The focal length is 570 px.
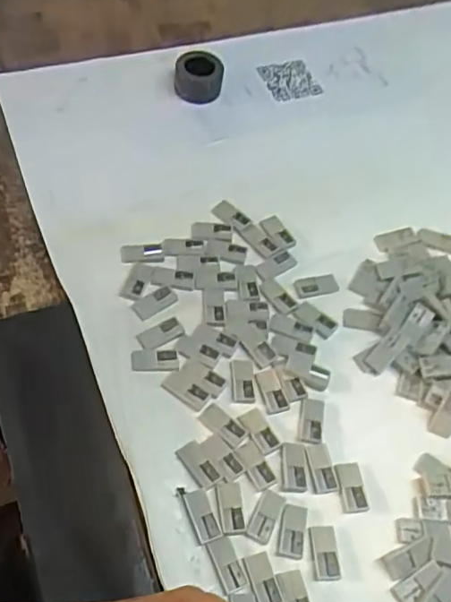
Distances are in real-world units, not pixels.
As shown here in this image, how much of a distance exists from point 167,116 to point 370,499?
1.135 feet

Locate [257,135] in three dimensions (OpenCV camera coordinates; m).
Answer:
(0.025, -0.135, 0.503)

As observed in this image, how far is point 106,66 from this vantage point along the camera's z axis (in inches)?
19.66

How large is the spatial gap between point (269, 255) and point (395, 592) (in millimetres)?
223

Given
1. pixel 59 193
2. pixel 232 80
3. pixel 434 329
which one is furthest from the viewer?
pixel 59 193

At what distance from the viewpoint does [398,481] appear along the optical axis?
32.2 cm

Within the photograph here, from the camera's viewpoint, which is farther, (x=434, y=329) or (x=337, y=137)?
(x=337, y=137)

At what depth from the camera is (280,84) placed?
498 mm

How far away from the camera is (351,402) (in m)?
0.349

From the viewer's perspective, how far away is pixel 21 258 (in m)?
0.380

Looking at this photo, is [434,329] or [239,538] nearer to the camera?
[239,538]

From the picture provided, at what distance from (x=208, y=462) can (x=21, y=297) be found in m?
0.163

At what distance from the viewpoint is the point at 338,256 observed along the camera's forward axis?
413mm

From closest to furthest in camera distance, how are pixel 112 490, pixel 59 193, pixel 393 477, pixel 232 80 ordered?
1. pixel 112 490
2. pixel 393 477
3. pixel 232 80
4. pixel 59 193

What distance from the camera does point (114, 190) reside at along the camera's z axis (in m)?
0.587

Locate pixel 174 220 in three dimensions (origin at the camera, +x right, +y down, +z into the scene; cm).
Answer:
(-3.6, -5.4, 40.5)

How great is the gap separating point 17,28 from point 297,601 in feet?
1.688

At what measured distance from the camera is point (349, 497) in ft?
1.029

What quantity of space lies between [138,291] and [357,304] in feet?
0.475

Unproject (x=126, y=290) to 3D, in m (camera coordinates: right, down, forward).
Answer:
(-0.064, -0.006, 0.368)

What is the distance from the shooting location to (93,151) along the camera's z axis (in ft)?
1.776

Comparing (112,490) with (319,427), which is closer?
(112,490)

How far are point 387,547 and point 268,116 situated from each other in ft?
1.133
